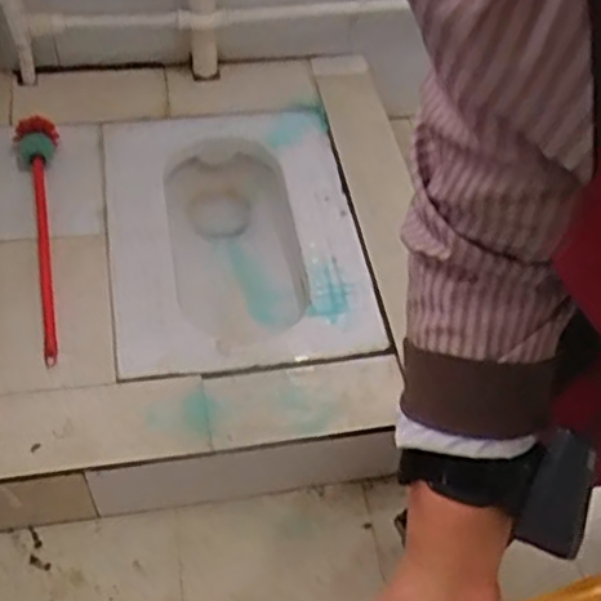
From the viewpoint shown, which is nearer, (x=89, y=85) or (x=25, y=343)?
(x=25, y=343)

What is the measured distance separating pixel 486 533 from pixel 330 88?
126.7 centimetres

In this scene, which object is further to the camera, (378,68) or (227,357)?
(378,68)

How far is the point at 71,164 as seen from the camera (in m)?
1.392

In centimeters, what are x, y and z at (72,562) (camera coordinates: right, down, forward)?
(-34.0, 39.2, 111.0)

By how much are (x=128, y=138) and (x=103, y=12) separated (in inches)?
9.60

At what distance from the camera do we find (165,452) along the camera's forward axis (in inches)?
42.02

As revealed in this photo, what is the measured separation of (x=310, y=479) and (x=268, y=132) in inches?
28.44

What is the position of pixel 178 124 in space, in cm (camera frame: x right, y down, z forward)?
(-24.1, -34.6, 151.1)

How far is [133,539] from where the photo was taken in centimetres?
114.9

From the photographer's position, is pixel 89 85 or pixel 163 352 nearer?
pixel 163 352

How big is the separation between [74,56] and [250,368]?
2.533 ft

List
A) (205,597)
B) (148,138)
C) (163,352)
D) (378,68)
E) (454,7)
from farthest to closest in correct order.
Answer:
(378,68) → (148,138) → (163,352) → (205,597) → (454,7)

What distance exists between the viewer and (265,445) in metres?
1.092

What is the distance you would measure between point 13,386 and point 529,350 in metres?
0.869

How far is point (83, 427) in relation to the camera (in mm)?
1057

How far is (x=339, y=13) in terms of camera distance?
5.146 ft

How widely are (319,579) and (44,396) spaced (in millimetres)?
479

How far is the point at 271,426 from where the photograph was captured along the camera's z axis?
3.629 feet

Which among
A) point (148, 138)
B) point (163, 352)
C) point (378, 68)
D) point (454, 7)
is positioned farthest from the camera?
point (378, 68)

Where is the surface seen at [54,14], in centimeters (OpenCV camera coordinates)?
(-46.7, -54.2, 144.8)

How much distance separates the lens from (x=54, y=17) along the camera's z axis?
1.451 m

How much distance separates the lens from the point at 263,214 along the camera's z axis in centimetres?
150.9
